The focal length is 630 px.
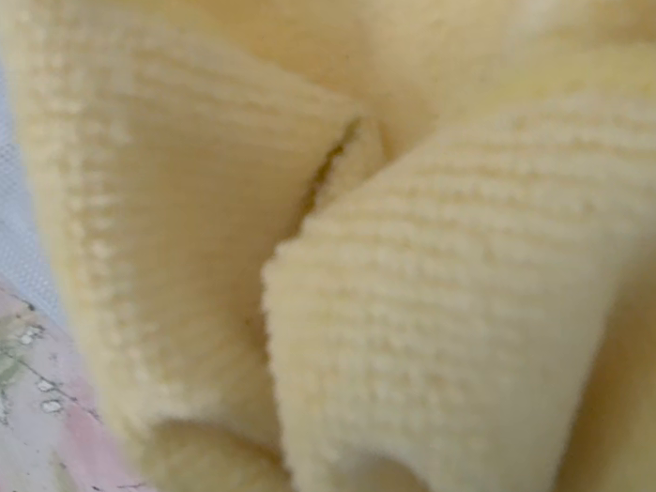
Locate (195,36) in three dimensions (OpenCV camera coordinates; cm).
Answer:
(-1.3, -2.0, 6.5)

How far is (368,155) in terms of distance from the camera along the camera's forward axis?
7.6 cm

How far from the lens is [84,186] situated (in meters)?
0.063

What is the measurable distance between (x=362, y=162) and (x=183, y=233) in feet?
0.071

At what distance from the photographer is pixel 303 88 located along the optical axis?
72 millimetres

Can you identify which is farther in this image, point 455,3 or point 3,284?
point 3,284

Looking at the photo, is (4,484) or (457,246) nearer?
(457,246)

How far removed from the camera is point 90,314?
0.224 ft

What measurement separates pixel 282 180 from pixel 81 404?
9.67 inches

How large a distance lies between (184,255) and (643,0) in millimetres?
51

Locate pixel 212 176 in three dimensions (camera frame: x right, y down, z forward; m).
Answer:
(-0.012, -0.007, 0.069)

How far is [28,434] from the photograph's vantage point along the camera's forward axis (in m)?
0.325

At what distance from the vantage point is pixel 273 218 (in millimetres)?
74

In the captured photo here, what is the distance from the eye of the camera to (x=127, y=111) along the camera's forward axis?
0.207 ft

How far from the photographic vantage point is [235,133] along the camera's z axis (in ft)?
0.225

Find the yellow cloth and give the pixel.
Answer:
[512, 187]
